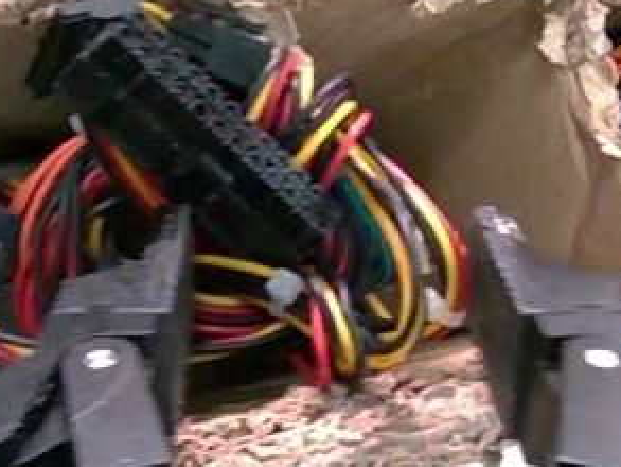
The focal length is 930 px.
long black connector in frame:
yes
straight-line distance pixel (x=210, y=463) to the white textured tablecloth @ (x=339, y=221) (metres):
not in view
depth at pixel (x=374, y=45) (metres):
0.224
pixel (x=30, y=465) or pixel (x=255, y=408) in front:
pixel (x=30, y=465)
